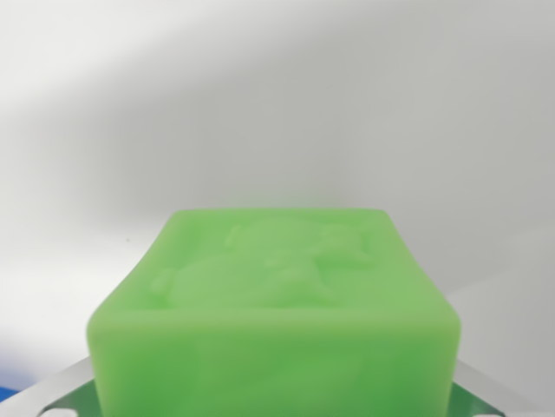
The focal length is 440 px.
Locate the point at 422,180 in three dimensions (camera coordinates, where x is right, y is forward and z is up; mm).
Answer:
(40, 128, 9)

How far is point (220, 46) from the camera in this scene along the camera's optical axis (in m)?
0.118

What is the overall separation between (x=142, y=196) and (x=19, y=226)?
0.128 feet

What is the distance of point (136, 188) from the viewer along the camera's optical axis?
13.0 cm

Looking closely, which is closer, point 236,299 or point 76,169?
point 236,299

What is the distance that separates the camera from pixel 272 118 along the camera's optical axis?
123 mm

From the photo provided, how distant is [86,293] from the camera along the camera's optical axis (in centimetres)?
14.0

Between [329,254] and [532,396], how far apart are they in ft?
0.372

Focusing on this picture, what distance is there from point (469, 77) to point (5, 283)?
15.1 centimetres

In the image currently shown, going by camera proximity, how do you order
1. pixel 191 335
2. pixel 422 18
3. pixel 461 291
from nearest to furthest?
pixel 191 335 < pixel 422 18 < pixel 461 291

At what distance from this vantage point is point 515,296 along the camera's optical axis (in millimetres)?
138

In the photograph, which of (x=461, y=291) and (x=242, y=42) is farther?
(x=461, y=291)

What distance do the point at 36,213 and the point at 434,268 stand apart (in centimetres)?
12.1

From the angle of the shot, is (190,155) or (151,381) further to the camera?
(190,155)

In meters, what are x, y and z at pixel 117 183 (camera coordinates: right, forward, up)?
(-0.049, 0.129, 0.008)

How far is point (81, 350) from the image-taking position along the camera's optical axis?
0.480 feet

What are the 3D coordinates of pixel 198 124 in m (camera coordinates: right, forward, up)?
(-0.024, 0.124, 0.024)

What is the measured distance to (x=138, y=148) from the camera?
126 millimetres

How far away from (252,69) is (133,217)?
56 mm

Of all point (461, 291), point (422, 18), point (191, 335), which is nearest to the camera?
point (191, 335)

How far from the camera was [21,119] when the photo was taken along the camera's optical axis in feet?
0.407

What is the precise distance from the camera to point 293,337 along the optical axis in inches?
2.61

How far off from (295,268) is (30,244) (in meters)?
0.098
